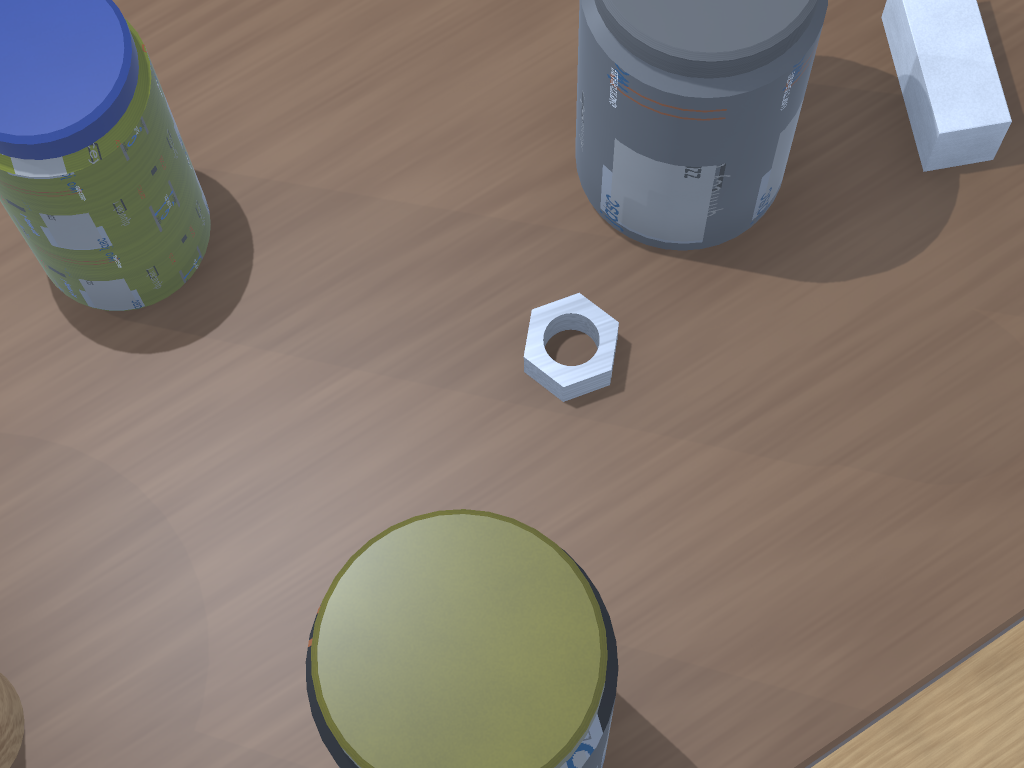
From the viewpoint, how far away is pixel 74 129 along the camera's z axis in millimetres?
607

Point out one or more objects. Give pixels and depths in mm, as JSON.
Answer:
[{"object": "jar", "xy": [462, 651], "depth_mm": 543}, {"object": "block", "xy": [947, 80], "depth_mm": 728}]

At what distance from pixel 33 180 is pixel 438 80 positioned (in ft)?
0.645

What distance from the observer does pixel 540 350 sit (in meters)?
0.714

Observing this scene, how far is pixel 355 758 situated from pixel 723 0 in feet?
0.841

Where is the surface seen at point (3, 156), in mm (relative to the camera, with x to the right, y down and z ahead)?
(-160, -72, 622)

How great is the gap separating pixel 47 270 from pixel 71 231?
0.061 meters

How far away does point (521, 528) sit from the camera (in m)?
0.554

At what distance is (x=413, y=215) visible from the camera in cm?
75.0

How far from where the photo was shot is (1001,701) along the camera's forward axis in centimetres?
138.3

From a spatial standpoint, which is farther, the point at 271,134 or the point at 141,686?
the point at 271,134

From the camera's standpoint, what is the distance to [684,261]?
29.22 inches

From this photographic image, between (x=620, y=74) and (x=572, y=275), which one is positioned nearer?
(x=620, y=74)

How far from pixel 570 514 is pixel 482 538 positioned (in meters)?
0.160

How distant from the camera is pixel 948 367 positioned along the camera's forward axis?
727 mm

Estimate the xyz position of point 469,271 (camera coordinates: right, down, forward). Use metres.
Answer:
(-0.016, -0.042, 0.743)

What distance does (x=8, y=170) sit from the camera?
0.623 metres
